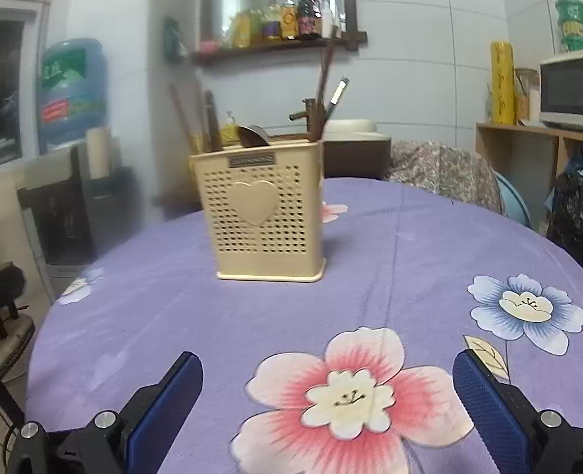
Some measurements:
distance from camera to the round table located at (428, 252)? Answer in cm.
Depth: 39.2 centimeters.
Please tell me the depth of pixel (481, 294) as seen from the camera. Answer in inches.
11.2 inches or so.
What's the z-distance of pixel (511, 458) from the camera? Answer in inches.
It's about 2.0 inches away.
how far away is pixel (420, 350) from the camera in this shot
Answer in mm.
Roughly 226 millimeters.
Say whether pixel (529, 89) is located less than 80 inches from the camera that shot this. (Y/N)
Y
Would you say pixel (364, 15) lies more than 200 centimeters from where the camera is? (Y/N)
N
